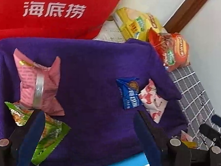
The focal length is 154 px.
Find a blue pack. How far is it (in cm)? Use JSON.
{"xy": [129, 93], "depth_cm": 27.3}
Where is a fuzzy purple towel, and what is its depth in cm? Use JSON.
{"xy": [92, 98], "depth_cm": 25.6}
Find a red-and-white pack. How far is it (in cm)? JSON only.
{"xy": [151, 100], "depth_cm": 27.1}
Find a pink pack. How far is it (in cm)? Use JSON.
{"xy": [40, 83], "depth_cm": 17.0}
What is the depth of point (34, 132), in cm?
8.8
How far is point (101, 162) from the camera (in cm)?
17.5
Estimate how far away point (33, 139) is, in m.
0.09
